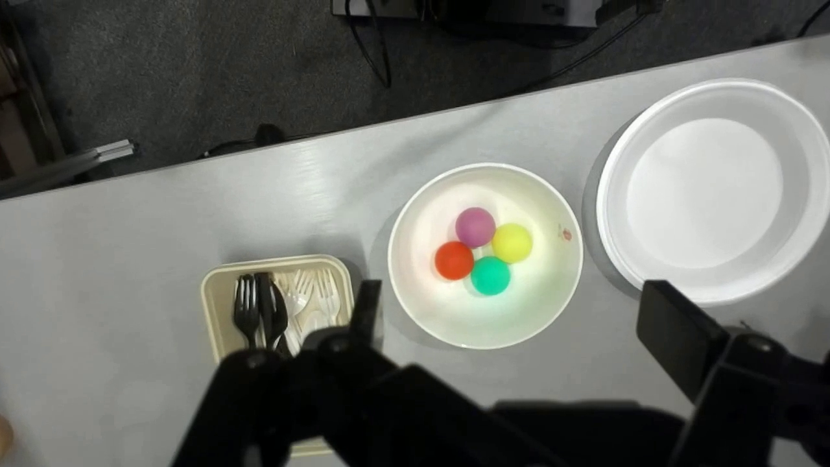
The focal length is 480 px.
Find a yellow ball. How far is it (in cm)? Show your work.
Location: (511, 239)
Edge pixels: (491, 243), (532, 243)
Span in pixels = 532 - 491 = 41 px
Actual span ≈ 3.9 cm
Depth = focal length × actual span / span in pixels = 480 × 3.9 / 41 = 45.7 cm
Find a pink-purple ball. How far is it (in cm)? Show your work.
Location: (474, 222)
Edge pixels: (457, 236), (493, 218)
Span in pixels = √((493 - 457)² + (236 - 218)²) = 40 px
Actual span ≈ 4.0 cm
Depth = focal length × actual span / span in pixels = 480 × 4.0 / 40 = 48.0 cm
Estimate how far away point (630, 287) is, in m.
0.515
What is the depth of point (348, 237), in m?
0.518
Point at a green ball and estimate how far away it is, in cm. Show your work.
Location: (491, 271)
Edge pixels: (490, 256), (490, 295)
Span in pixels = 295 - 256 = 39 px
Actual span ≈ 4.0 cm
Depth = focal length × actual span / span in pixels = 480 × 4.0 / 39 = 49.2 cm
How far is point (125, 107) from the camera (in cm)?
127.5
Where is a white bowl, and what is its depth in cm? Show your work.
Location: (476, 322)
Edge pixels: (388, 256), (582, 256)
Span in pixels = 582 - 388 = 194 px
Actual span ≈ 18.2 cm
Depth = focal length × actual span / span in pixels = 480 × 18.2 / 194 = 45.0 cm
